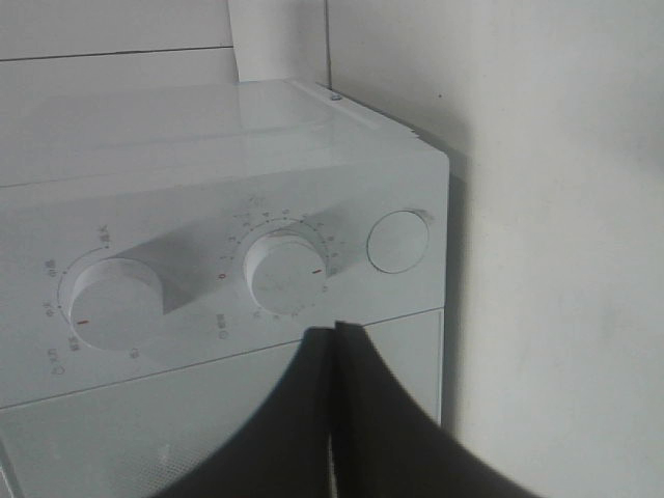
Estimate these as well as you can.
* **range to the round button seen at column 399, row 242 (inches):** 11
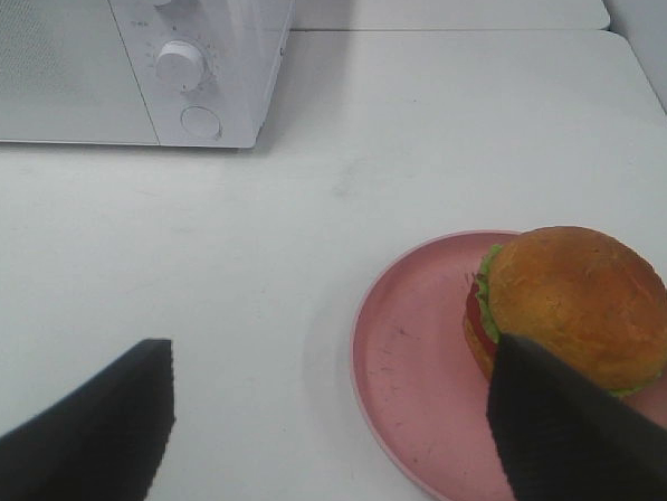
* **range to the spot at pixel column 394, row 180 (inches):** 20
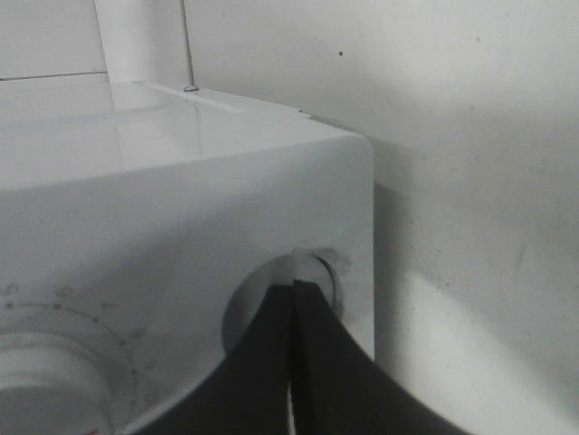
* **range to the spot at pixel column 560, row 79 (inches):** 4
